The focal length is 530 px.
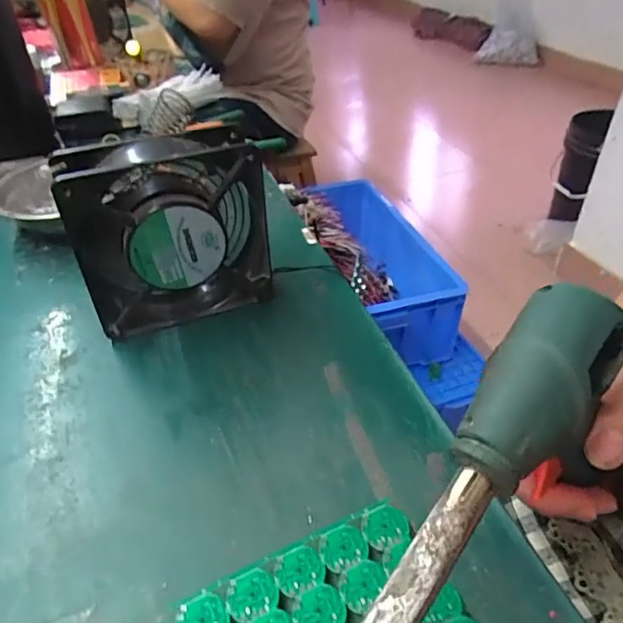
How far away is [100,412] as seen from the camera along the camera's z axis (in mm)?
308

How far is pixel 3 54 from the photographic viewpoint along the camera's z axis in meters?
0.577

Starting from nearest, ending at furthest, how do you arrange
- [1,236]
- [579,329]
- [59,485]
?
[579,329], [59,485], [1,236]

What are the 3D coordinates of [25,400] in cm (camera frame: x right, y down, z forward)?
(-17.2, 5.4, 31.7)

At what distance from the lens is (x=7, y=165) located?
528 millimetres

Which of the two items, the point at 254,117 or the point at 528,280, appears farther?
the point at 528,280

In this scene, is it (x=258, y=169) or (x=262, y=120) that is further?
(x=262, y=120)

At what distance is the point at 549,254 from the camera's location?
73.34 inches

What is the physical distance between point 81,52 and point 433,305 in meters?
0.686

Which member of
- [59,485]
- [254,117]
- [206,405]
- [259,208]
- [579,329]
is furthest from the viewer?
[254,117]

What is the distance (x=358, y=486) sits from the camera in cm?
26.4

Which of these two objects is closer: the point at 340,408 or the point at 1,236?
the point at 340,408

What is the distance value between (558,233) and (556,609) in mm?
1893

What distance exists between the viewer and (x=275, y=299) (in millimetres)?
384

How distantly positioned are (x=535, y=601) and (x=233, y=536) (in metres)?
0.134

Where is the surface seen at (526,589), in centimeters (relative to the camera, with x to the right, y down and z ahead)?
(9.2, 11.9, 22.5)

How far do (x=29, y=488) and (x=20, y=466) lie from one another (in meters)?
0.016

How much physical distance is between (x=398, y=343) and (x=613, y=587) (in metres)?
0.694

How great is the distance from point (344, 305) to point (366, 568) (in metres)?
0.197

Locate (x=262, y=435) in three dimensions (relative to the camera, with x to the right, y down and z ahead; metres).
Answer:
(-0.027, 0.069, 0.292)

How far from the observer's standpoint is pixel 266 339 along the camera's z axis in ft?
1.168

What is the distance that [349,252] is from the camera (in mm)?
1131

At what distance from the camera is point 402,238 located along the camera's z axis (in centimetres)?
115.4
